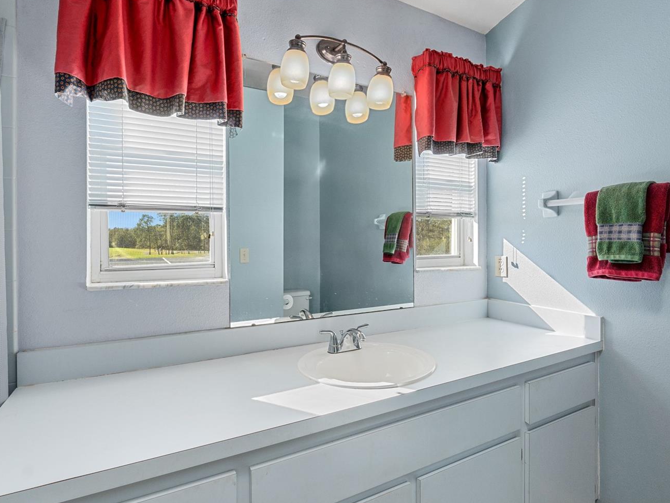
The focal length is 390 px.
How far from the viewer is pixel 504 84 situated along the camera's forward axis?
2235 millimetres

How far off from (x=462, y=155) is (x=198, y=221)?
4.92 feet

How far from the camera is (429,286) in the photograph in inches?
82.8

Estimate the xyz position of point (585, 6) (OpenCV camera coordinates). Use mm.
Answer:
(1140, -1120, 1856)

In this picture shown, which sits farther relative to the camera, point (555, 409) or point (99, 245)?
point (555, 409)

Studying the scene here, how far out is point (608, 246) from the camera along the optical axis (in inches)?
64.6

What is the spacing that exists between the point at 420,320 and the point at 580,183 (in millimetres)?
975

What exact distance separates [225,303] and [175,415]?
0.56m

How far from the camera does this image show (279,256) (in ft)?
5.26

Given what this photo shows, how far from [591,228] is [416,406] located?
112 cm

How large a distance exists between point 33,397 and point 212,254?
0.71 meters

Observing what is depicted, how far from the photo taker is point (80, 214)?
1255 millimetres

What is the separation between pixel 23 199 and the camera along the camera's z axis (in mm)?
1168

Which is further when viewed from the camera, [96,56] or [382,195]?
[382,195]

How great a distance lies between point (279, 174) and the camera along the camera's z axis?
1.59 metres

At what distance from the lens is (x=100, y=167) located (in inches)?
51.0

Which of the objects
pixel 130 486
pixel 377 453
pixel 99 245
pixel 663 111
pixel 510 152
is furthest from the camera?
pixel 510 152

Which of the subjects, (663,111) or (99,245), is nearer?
(99,245)

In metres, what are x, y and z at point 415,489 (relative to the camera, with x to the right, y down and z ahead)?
(0.24, 0.72, 1.22)

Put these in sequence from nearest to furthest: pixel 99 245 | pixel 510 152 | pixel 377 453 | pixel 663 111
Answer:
pixel 377 453
pixel 99 245
pixel 663 111
pixel 510 152

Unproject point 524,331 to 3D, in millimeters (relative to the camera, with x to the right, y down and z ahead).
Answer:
(912, 387, 1981)

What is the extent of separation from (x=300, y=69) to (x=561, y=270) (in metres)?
1.53

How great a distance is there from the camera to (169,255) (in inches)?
56.5
